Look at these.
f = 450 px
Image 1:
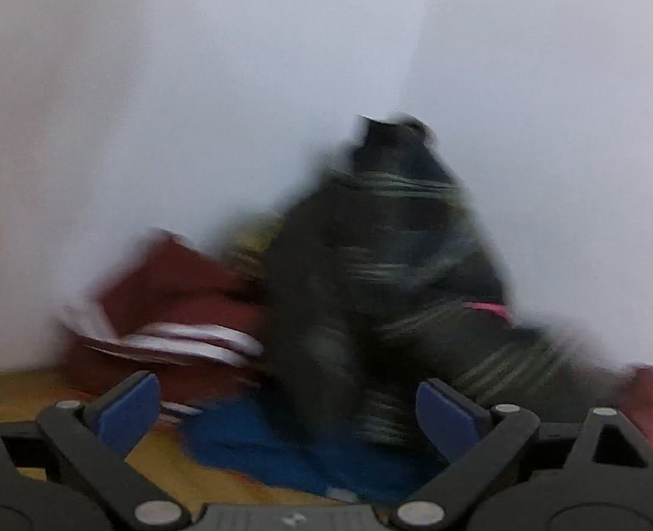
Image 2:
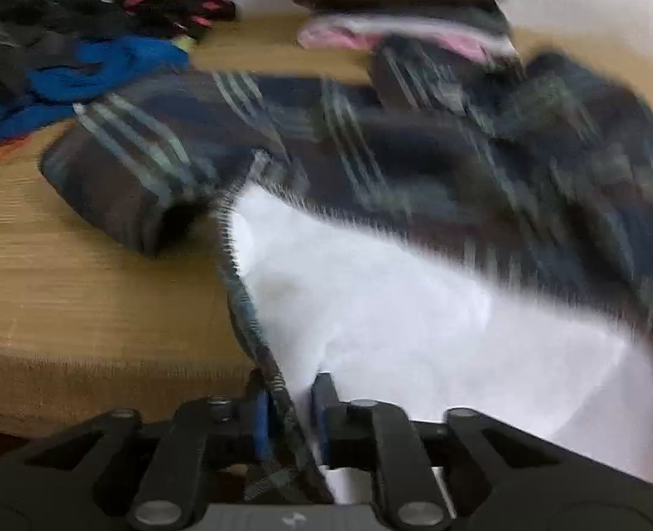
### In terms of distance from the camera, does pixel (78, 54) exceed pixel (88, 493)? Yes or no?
Yes.

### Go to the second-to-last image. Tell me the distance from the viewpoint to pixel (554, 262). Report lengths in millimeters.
726 mm.

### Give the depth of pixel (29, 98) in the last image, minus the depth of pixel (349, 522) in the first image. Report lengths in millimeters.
366 mm.

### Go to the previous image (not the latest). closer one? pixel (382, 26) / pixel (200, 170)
Pixel (200, 170).

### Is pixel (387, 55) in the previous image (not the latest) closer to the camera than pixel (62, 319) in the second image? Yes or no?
No.

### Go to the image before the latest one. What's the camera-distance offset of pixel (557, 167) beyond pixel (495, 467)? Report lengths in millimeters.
629 mm.

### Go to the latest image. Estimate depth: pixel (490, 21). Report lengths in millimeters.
600 mm.

